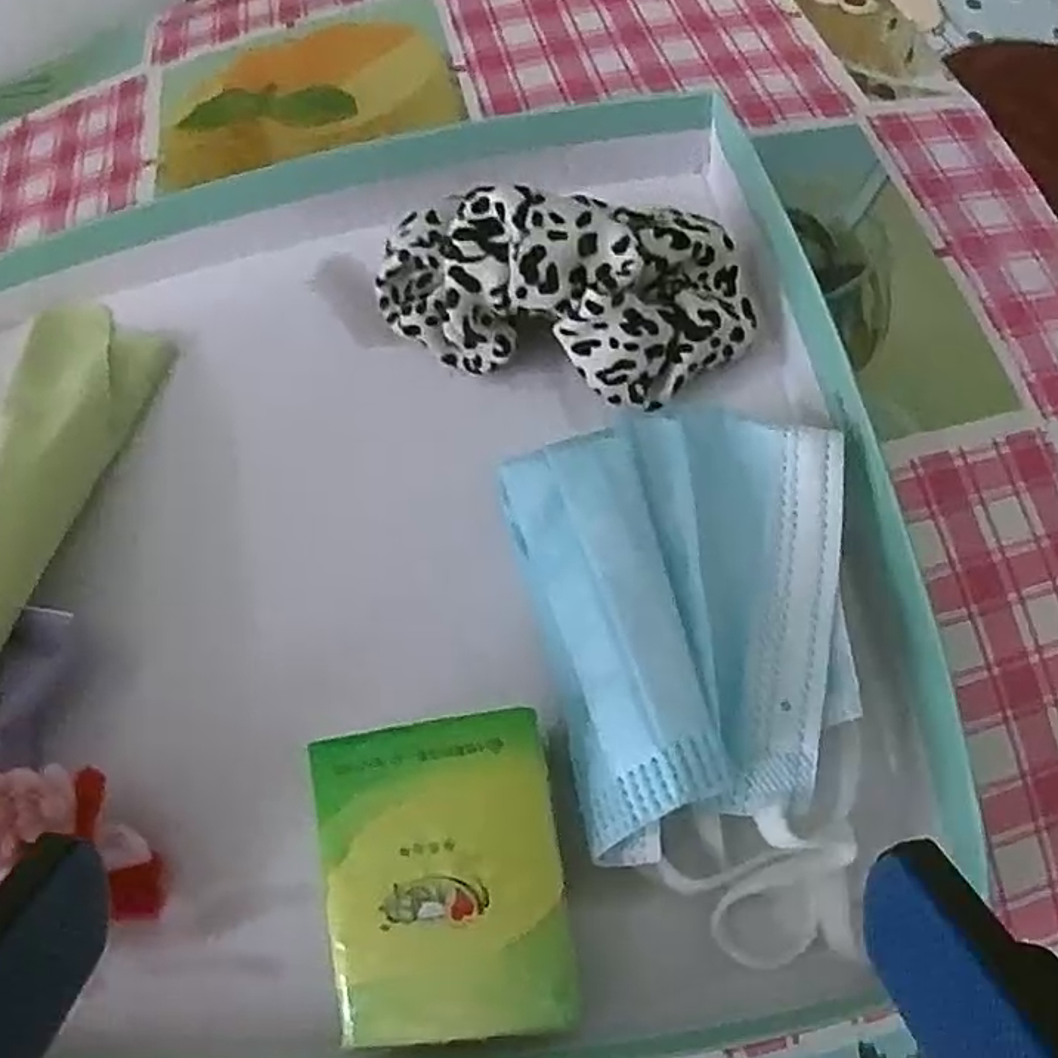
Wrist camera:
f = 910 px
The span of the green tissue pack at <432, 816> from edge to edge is 45 mm.
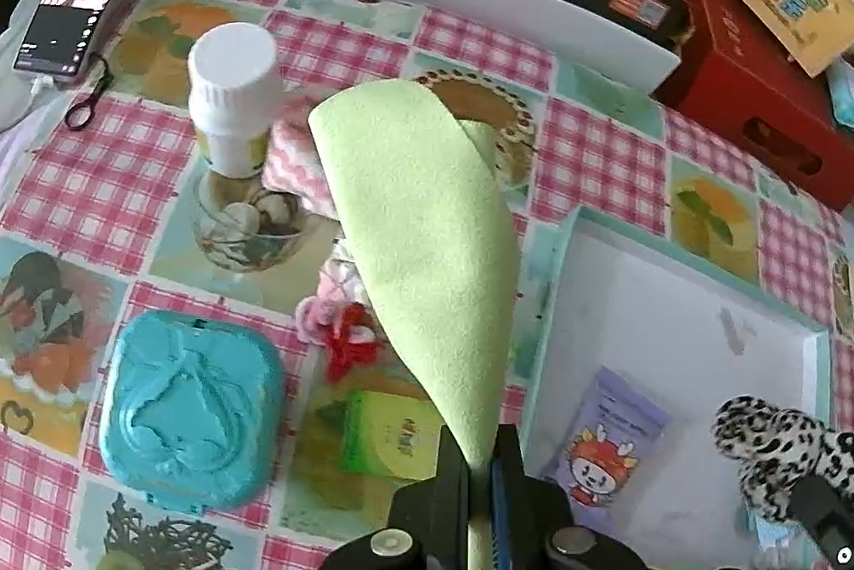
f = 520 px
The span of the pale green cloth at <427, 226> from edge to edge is 32 mm.
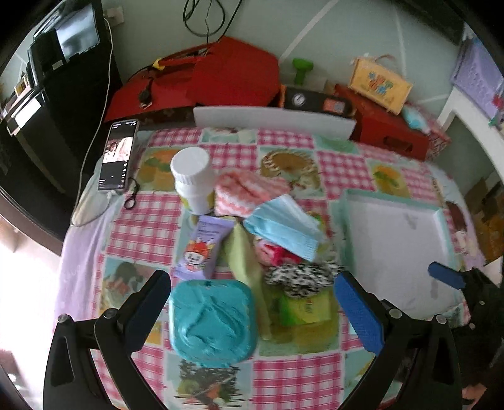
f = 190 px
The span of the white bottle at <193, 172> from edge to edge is 56 mm.
